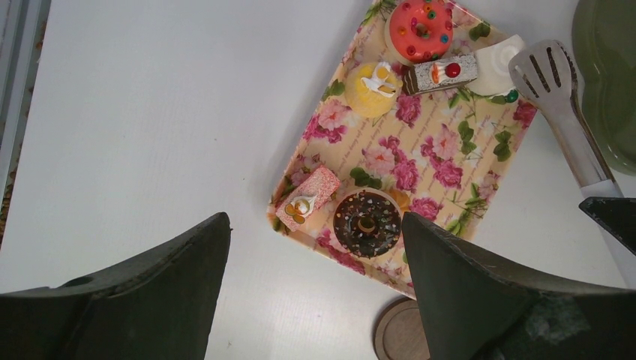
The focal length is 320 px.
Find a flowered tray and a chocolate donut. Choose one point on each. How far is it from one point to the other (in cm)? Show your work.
Flowered tray: pixel (429, 153), depth ≈ 34.8 cm
Chocolate donut: pixel (367, 221), depth ≈ 30.9 cm
Difference across the image ≈ 10.0 cm
Depth difference = 34.8 - 30.9 = 3.9 cm
Distance = sqrt(difference across the image^2 + depth difference^2) = sqrt(10.0^2 + 3.9^2) = 10.7 cm
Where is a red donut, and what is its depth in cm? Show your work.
Pixel: (418, 28)
Edges: (385, 32), (452, 32)
Size in pixels = 452 - 385 = 67 px
True size ≈ 6.5 cm
Distance = focal length * true size / size in pixels = 320 * 6.5 / 67 = 31.0 cm
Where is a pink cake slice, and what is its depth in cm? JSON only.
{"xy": [321, 184], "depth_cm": 30.2}
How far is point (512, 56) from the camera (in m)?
0.32
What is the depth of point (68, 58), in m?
0.30
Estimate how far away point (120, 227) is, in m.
0.32
